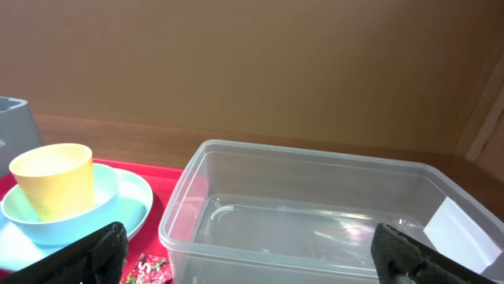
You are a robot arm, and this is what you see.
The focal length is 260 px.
Operator: Taking the gripper as zero, is the small red printed snack wrapper at (151, 272)'s sideways error toward the camera's left or right?
Robot: left
Operator: Would shoving the plate at (24, 252) leftward bring it closer to the middle of the picture?
Robot: no
